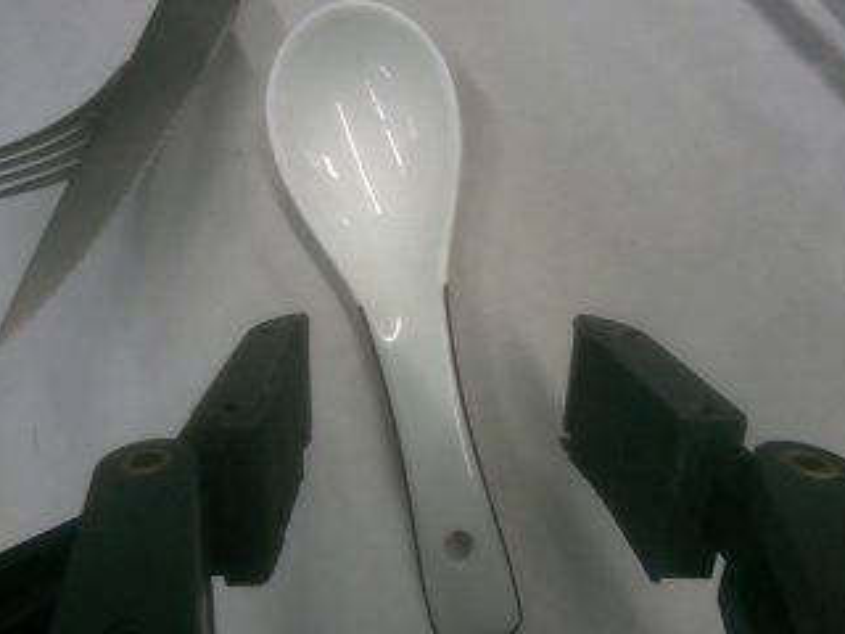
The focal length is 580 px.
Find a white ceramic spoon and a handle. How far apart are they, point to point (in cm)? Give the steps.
White ceramic spoon: pixel (363, 101), depth ≈ 12.7 cm
Handle: pixel (463, 561), depth ≈ 11.8 cm
Difference in the image plane ≈ 10.0 cm
Depth difference = 12.7 - 11.8 = 0.9 cm
Distance = √(difference in the image plane² + depth difference²) = √(10.0² + 0.9²) = 10.0 cm
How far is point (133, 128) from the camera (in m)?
0.15
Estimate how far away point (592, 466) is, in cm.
9.1
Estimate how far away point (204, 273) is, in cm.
14.0
